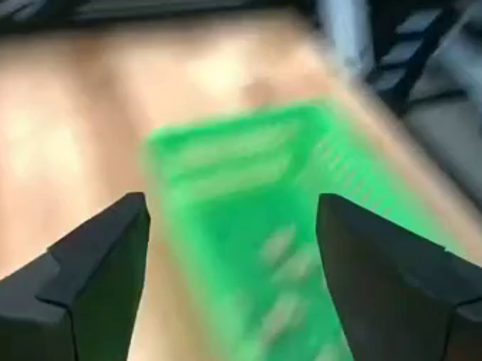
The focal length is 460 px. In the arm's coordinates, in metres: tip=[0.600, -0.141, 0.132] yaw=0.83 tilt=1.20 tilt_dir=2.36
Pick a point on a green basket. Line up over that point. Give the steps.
Green basket: pixel (265, 191)
Where the gripper would land: below the picture
Offset right in the picture ~ 0.044 m
Offset up in the picture ~ 0.125 m
Picture right, in the arm's axes = (cos(yaw), sin(yaw)) = (cos(0.83), sin(0.83)) = (0.675, 0.738)
Picture up, in the arm's axes = (-sin(yaw), cos(yaw)) = (-0.738, 0.675)
Move = offset right * picture right + offset up * picture up = 0.044 * (0.675, 0.738) + 0.125 * (-0.738, 0.675) = (-0.063, 0.117) m
Goal = tip + move = (0.600, -0.141) + (-0.063, 0.117) = (0.537, -0.024) m
Distance to move = sqrt((-0.063)**2 + 0.117**2) = 0.133 m
Lined up to begin with (within 0.02 m)? 0.133 >= 0.02, so no
